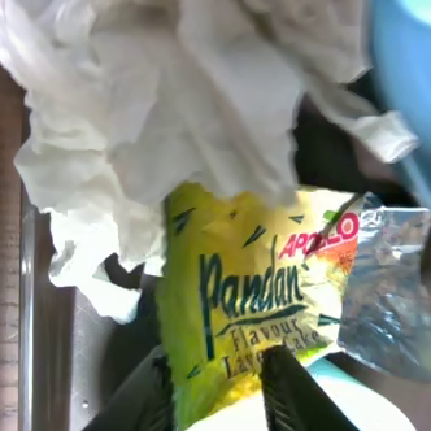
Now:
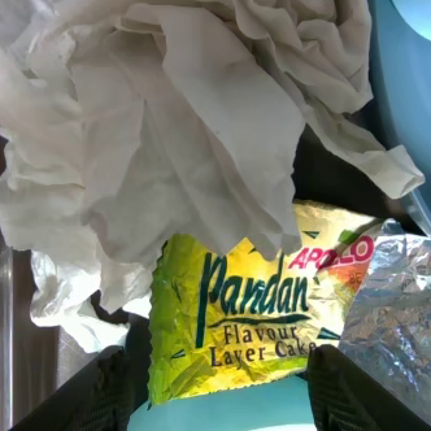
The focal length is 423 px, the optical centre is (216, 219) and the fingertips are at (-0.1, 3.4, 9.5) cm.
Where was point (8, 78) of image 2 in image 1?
[36, 46]
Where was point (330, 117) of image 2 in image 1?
[329, 87]
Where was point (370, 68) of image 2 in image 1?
[366, 40]
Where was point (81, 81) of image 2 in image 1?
[102, 46]
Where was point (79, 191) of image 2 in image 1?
[98, 156]
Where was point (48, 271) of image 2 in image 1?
[66, 236]
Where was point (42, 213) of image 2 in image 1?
[63, 176]
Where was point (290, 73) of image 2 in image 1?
[291, 45]
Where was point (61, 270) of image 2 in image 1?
[79, 232]
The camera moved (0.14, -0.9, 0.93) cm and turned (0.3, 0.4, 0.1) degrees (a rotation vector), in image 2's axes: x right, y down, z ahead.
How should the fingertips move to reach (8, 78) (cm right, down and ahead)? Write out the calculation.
Same point in image 1: (36, 46)
Lens distortion: small
With the camera's turn undone = (36, 46) rotated by (-0.3, -0.4, -0.1) degrees = (33, 48)
Parallax in y = 48 − 78 = -30 px
Pixels from centre = 48 − 219 = -171 px
Depth = (focal length × move down − pixels from centre × move ahead) ÷ parallax = (423 × (-0.9) − (-171) × 0.93) ÷ (-30) = (-380.7 − (-159.03)) ÷ (-30) = -221.67 ÷ (-30) = 7.4 cm
Right of the camera = (x − centre x) × depth ÷ focal length = (8 − 216) × 7.4 ÷ 423 = -3.6 cm
Down from the camera = (y − centre y) × depth ÷ focal length = (78 − 219) × 7.4 ÷ 423 = -2.5 cm
From the fingertips = (right, down, depth) − fingertips = (-3.6, -2.5, 7.4) − (-0.1, 3.4, 9.5) = (-3.5, -5.9, -2.1) cm
Would closing now pinch that exact spot? no
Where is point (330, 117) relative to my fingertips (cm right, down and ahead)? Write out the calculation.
Same point in image 1: (329, 87)
Lens distortion: small
With the camera's turn undone = (329, 87) rotated by (-0.3, -0.4, -0.1) degrees = (325, 89)
Parallax in y = 89 − 117 = -28 px
Pixels from centre = 89 − 219 = -130 px
Depth = (focal length × move down − pixels from centre × move ahead) ÷ parallax = (423 × (-0.9) − (-130) × 0.93) ÷ (-28) = (-380.7 − (-120.9)) ÷ (-28) = -259.8 ÷ (-28) = 9.3 cm
Right of the camera = (x − centre x) × depth ÷ focal length = (330 − 216) × 9.3 ÷ 423 = 2.5 cm
Down from the camera = (y − centre y) × depth ÷ focal length = (117 − 219) × 9.3 ÷ 423 = -2.2 cm
From the fingertips = (right, down, depth) − fingertips = (2.5, -2.2, 9.3) − (-0.1, 3.4, 9.5) = (2.6, -5.6, -0.2) cm
Would closing now pinch that exact spot? no
